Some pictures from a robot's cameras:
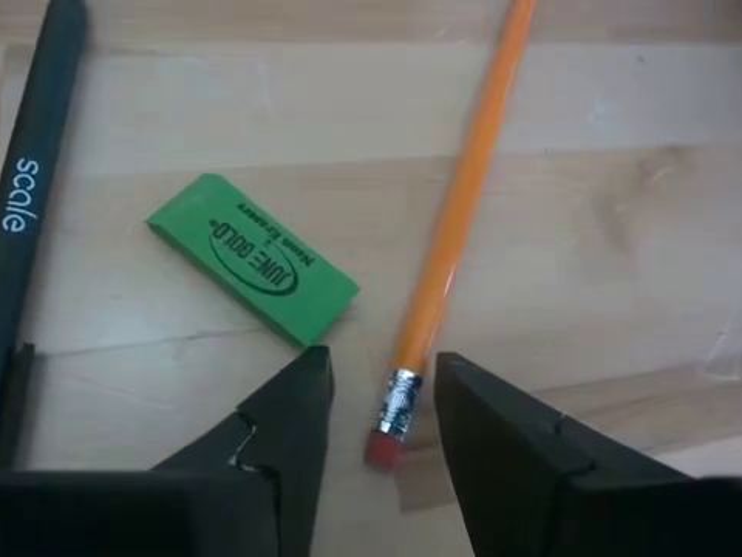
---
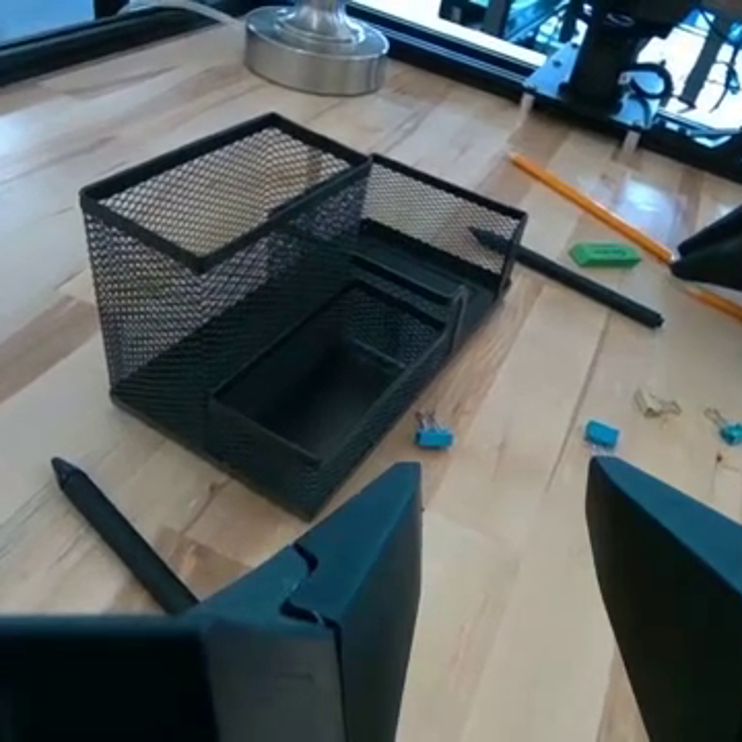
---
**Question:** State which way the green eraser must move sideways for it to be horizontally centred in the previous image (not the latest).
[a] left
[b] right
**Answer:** [b] right

